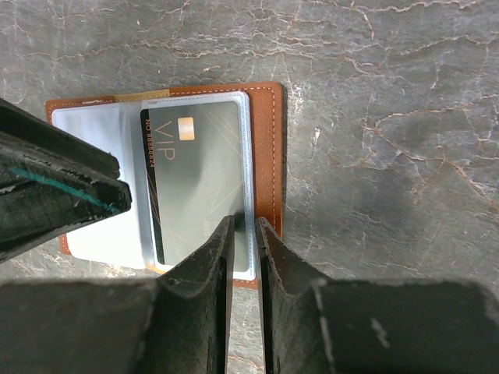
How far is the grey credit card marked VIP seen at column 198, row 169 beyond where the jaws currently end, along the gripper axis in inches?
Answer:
0.9
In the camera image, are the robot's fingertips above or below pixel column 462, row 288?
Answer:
above
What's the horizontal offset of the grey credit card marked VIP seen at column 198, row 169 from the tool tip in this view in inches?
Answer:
0.9 to the left
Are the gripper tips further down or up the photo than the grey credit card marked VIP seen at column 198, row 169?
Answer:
down
